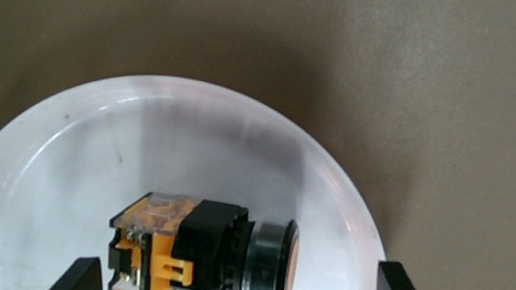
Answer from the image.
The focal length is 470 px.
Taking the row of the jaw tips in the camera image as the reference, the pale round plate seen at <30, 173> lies above it.
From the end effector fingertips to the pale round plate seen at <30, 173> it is 10 centimeters.
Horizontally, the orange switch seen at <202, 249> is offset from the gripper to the left.
